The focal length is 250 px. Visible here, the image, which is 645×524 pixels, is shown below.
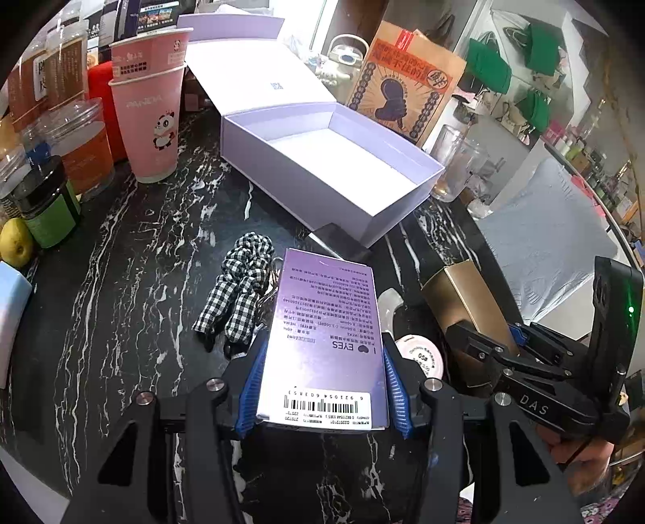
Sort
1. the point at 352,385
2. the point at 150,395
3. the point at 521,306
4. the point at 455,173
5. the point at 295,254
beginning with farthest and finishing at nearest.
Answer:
the point at 521,306, the point at 455,173, the point at 295,254, the point at 352,385, the point at 150,395

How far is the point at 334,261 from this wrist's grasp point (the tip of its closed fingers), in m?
0.041

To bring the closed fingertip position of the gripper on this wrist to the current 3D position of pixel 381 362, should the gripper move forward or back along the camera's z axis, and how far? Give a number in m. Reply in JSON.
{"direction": "back", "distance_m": 0.033}

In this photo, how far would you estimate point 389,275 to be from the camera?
0.235 meters

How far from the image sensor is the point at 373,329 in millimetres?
109

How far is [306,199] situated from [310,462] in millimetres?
215

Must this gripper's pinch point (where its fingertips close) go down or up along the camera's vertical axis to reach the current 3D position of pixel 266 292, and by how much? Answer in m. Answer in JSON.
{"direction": "up", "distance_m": 0.021}

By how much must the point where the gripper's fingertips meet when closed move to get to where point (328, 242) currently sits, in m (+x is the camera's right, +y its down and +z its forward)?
(0.006, -0.058, 0.058)

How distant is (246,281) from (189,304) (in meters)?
0.052

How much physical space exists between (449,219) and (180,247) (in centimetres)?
35.1

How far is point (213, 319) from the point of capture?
15.0 cm

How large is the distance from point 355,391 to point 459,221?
34.8 centimetres

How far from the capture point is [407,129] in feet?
1.149

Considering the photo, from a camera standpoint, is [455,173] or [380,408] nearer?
[380,408]

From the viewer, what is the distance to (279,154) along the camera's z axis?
214 millimetres

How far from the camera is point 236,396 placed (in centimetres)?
7.2

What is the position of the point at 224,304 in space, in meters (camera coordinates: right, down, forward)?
(-0.065, 0.021, 0.157)

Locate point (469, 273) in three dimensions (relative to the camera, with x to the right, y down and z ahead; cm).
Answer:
(12.5, 0.0, 18.2)

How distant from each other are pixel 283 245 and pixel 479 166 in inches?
12.10

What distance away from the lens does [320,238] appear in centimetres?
18.8

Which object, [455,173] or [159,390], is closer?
[159,390]

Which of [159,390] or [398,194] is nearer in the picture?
[159,390]

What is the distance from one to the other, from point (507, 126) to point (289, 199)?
2461 millimetres

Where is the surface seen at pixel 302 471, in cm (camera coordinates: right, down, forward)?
(-1.2, 12.9, 12.3)

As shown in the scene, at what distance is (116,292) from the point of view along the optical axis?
0.152 meters

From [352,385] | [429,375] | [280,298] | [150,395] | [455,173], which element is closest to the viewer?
[150,395]

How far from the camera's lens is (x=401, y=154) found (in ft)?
1.119
